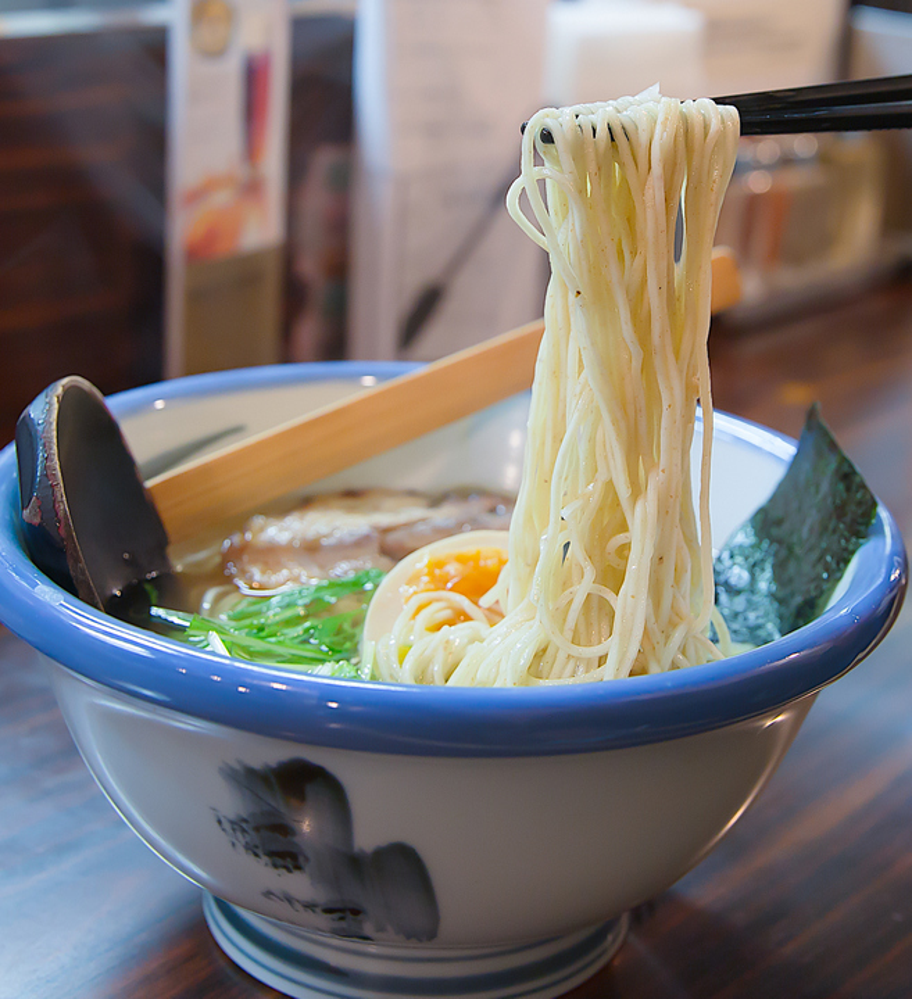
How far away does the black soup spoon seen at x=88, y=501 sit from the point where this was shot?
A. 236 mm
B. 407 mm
B
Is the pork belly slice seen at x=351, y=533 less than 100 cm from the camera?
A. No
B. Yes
B
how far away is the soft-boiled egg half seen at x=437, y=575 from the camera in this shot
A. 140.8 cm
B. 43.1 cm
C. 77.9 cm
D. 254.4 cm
B
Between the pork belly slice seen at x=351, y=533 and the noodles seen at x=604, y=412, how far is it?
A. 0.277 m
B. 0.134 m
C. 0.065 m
B
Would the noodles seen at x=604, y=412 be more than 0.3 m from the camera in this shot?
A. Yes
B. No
A
